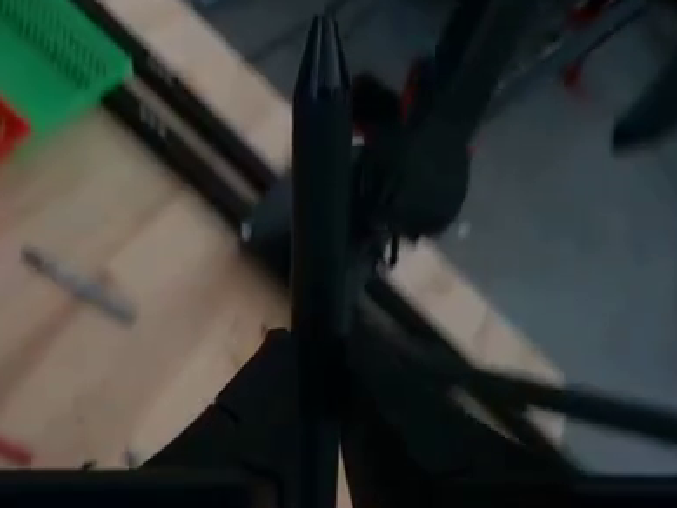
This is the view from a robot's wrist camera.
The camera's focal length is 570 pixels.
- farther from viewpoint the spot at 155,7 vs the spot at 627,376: The spot at 627,376.
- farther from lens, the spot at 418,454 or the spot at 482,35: The spot at 482,35.
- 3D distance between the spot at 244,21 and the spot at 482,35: 1814 mm.
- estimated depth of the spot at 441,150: 403 mm.
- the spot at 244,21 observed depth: 2004 mm.
